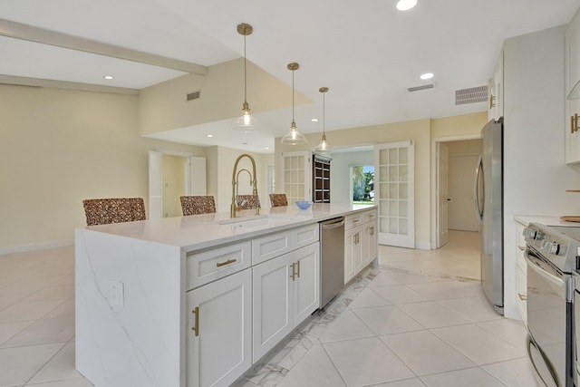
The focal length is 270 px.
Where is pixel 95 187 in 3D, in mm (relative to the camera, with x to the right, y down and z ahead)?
(-4096, -134, 5652)

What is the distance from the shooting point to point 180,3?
6.30 feet

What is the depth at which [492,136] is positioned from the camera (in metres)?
2.34

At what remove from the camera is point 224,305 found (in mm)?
1307

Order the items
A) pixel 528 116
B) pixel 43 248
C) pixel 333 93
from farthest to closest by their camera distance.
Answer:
pixel 43 248
pixel 333 93
pixel 528 116

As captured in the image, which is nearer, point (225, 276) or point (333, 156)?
point (225, 276)

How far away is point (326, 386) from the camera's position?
1.50 meters

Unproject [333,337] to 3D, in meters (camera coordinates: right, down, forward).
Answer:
(0.32, 1.07, 1.99)

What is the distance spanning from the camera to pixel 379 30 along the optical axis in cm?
224

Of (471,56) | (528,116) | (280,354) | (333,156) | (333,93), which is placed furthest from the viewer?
(333,156)

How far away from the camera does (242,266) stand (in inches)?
55.9

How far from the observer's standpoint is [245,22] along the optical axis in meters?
2.16

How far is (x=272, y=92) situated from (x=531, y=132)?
133 inches

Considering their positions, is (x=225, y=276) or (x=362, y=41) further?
(x=362, y=41)

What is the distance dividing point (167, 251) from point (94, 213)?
49.4 inches

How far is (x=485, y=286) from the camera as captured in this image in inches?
104

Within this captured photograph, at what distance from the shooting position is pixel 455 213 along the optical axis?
7012mm

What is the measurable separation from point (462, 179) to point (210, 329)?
747cm

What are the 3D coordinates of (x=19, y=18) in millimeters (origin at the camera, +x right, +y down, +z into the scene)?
(-3278, -2119, 3250)

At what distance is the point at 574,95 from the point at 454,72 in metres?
1.66

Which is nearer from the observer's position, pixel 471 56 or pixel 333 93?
pixel 471 56

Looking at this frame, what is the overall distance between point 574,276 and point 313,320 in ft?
5.49

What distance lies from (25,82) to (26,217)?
235cm
